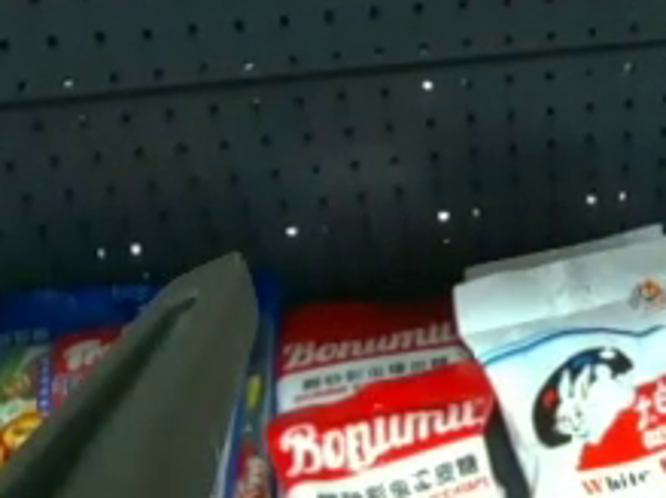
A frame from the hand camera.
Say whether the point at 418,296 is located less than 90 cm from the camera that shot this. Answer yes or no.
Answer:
Yes.
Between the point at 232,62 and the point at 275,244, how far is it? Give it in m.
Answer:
0.128
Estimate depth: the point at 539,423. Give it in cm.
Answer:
53.9
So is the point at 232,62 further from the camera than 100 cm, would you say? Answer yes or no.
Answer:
No.
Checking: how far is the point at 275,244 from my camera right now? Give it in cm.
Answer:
69.0
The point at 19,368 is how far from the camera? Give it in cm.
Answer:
65.4
